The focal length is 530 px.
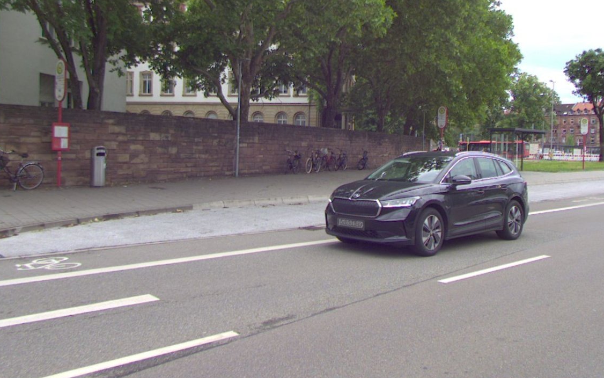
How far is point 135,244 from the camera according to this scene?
353 inches

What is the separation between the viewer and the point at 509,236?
10.3 m

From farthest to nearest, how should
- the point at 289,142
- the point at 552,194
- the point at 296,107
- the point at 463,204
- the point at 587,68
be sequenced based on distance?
1. the point at 296,107
2. the point at 587,68
3. the point at 289,142
4. the point at 552,194
5. the point at 463,204

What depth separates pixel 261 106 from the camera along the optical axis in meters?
62.0

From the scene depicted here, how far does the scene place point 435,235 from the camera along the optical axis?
27.7ft

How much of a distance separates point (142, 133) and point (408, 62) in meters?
13.3

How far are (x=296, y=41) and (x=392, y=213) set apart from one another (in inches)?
476

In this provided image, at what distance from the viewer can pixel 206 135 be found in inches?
784

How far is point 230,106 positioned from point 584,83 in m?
43.0

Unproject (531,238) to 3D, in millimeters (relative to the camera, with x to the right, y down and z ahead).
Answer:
(4305, 878, 10289)

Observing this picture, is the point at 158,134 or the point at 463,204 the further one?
the point at 158,134

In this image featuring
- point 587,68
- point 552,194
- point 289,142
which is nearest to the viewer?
point 552,194

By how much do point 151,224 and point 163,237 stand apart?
1386 millimetres

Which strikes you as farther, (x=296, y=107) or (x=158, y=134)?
(x=296, y=107)

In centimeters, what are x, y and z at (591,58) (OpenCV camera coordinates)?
(2798, -1217, 5205)

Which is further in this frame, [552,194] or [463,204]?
[552,194]

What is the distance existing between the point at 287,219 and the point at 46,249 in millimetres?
5536

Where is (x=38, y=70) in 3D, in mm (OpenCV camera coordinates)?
(-11872, -5154, 23270)

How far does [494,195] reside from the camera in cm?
970

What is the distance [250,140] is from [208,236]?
1240cm

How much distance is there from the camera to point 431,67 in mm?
28245

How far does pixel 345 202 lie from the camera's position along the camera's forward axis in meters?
8.75

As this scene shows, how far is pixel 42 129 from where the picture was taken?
1474cm
